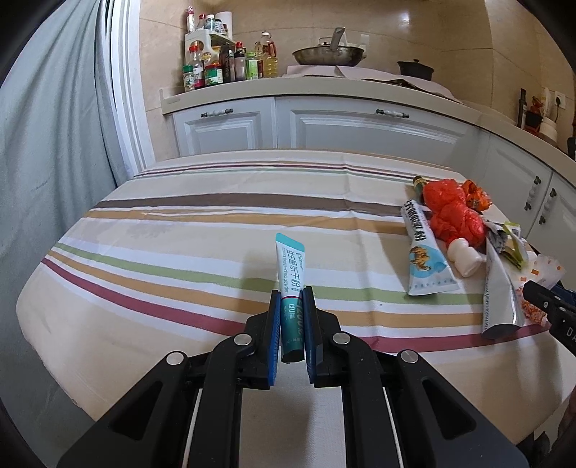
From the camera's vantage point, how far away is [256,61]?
2.318 ft

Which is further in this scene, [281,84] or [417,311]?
[281,84]

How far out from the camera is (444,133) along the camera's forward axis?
60.4cm

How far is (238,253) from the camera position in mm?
194

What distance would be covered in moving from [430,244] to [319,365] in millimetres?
147

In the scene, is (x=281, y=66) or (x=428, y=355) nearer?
(x=428, y=355)

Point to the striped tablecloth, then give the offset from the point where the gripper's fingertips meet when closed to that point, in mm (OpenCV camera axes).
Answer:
(180,251), offset (-109, -25, 68)

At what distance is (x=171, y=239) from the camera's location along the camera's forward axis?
0.708 ft

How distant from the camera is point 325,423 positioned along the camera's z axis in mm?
86

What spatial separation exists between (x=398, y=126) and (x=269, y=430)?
2.733ft

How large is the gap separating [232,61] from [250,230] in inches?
30.27

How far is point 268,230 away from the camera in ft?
0.72

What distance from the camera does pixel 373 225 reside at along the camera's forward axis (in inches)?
8.78

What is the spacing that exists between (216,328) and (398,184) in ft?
1.05

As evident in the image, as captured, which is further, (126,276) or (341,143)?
(341,143)

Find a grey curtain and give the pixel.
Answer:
[43, 143]

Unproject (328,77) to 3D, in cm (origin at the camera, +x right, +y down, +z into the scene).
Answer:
(12.3, -54.6, 57.6)

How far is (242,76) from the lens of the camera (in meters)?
0.63

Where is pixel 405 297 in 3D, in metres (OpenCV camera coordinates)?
(0.087, 0.043, 0.149)
